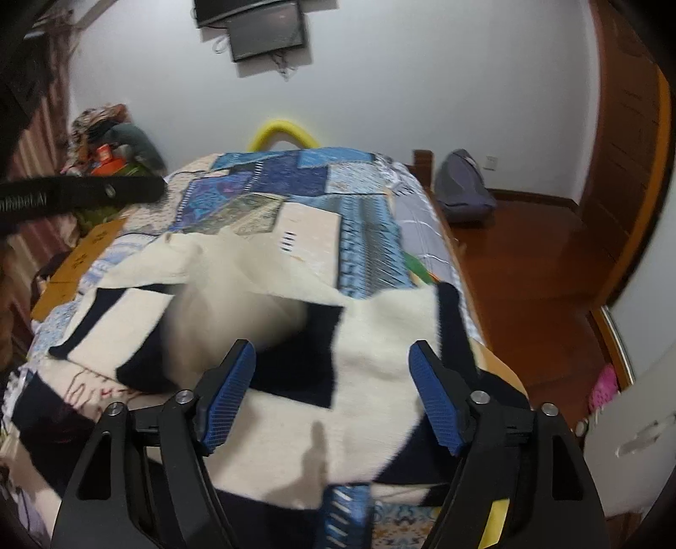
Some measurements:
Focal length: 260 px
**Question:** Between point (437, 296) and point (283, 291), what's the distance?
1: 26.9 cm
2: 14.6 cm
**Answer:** 2

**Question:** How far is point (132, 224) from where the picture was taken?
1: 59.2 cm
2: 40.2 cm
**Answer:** 1

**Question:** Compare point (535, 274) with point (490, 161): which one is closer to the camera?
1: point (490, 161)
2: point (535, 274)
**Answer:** 2

